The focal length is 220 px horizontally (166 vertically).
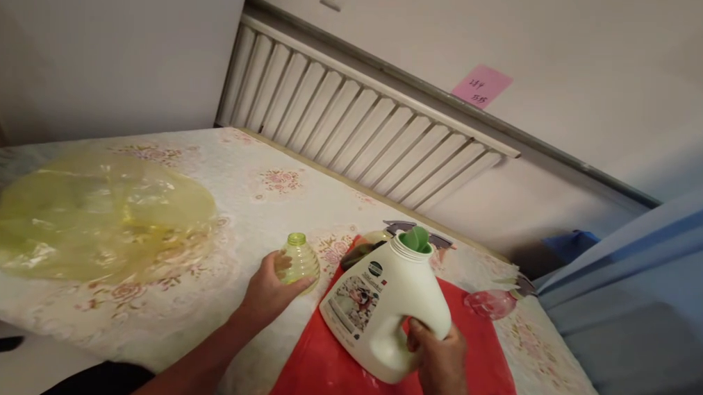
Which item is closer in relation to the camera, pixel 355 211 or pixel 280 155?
pixel 355 211

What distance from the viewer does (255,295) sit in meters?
0.307

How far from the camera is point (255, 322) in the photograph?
28.3 centimetres

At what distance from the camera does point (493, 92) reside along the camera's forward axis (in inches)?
31.18

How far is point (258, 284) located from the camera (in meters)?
0.319

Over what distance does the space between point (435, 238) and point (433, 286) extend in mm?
240

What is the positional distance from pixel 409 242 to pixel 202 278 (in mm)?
366

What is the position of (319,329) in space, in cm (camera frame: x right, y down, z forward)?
(-5.8, 31.0, 40.1)

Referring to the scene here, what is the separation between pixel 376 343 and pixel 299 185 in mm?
621

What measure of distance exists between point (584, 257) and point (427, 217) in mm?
566

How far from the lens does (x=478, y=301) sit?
654mm

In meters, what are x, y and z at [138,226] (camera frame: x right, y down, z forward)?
(-0.406, 0.072, 0.413)

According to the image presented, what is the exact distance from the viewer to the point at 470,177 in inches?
37.86

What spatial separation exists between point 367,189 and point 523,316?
803 mm

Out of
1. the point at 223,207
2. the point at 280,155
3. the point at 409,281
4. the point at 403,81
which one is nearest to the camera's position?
the point at 409,281

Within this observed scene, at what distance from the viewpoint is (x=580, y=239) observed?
0.954m

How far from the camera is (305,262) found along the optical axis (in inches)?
13.75

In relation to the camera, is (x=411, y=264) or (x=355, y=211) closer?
(x=411, y=264)

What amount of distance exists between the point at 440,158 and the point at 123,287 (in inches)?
40.11

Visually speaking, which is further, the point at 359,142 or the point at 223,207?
the point at 359,142

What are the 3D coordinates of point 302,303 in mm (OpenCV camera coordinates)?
(-95, 271, 433)

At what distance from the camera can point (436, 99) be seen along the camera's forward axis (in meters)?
0.812

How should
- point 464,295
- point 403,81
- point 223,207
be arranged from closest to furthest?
point 223,207
point 464,295
point 403,81
